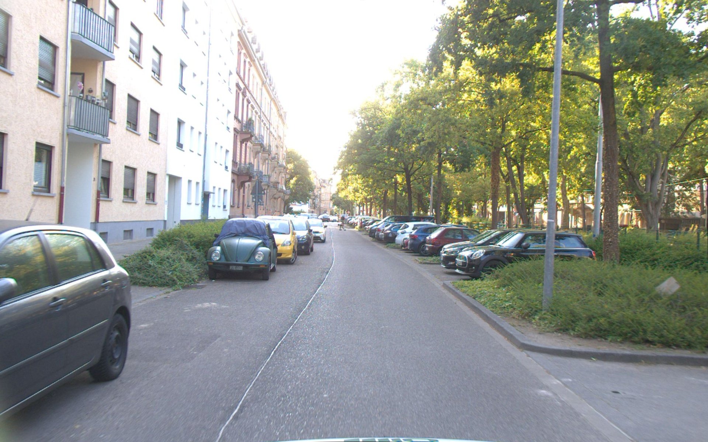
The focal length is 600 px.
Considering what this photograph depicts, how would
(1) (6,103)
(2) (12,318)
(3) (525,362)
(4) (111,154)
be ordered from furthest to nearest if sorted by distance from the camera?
(4) (111,154) → (1) (6,103) → (3) (525,362) → (2) (12,318)

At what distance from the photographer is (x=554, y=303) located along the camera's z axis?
907 centimetres

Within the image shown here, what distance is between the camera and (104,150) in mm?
20984

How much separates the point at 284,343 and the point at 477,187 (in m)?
55.4

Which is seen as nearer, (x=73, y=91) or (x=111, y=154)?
(x=73, y=91)

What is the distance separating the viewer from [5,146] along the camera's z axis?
47.5 ft

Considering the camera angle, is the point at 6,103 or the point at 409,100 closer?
the point at 6,103

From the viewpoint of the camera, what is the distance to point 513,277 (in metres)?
11.6

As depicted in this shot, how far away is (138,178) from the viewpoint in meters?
25.2

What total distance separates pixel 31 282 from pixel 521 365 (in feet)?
15.7

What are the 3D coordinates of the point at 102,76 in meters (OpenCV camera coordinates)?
(-8.89, -4.65, 20.54)

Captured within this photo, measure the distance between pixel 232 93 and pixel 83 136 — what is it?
3041 centimetres

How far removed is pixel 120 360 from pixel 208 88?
121 ft

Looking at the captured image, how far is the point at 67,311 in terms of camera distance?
4503 mm

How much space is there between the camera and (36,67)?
1605cm

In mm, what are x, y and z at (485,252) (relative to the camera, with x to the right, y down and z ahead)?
(3377, 909, 16022)

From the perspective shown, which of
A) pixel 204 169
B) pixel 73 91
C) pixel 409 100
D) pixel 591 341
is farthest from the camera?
pixel 204 169

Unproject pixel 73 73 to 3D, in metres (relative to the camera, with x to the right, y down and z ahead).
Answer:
(-9.64, -4.63, 20.07)

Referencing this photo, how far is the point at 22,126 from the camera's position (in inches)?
597

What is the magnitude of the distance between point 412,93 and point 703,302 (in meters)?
16.6

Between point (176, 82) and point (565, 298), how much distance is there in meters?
26.1

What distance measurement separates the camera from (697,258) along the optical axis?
19692 millimetres

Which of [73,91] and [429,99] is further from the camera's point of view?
[429,99]
